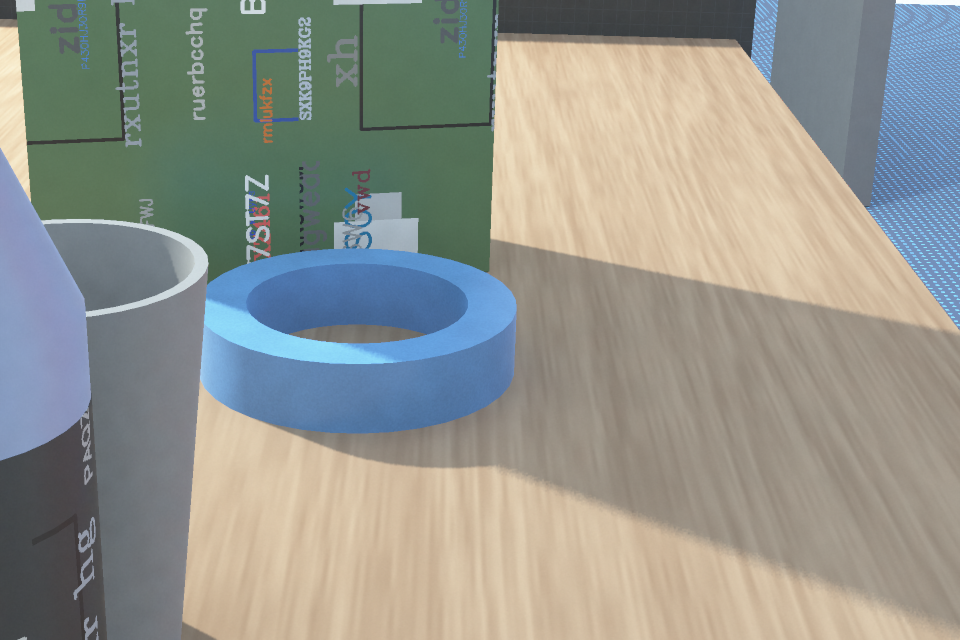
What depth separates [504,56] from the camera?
3.374 ft

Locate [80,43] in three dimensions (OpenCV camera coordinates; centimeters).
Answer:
(-14.3, -9.9, 57.6)

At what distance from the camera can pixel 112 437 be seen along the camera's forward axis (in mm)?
346

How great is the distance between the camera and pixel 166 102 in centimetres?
59.2

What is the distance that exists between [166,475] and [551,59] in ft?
2.301

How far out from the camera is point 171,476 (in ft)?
1.195

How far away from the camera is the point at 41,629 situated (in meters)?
0.279

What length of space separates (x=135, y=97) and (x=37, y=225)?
327 mm

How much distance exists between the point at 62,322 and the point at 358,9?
1.146 feet

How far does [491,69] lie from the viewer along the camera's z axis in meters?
0.621

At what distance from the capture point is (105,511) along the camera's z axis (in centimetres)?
35.4

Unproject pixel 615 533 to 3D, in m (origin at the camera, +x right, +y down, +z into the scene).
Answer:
(0.038, 0.060, 0.456)

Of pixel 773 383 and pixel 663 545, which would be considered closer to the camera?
pixel 663 545

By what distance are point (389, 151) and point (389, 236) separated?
35 mm

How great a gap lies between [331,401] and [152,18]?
16.8 centimetres

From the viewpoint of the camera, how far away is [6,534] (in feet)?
0.880

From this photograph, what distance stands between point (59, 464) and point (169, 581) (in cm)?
10.9

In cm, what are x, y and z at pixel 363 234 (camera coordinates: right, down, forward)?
(-4.6, -3.4, 63.2)

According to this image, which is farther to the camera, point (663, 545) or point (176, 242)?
point (663, 545)

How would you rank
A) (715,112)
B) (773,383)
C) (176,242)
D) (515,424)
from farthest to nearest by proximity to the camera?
1. (715,112)
2. (773,383)
3. (515,424)
4. (176,242)

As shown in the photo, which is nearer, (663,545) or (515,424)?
(663,545)

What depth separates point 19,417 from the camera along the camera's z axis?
0.264 m

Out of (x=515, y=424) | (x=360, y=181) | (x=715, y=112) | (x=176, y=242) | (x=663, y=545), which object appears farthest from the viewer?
(x=715, y=112)
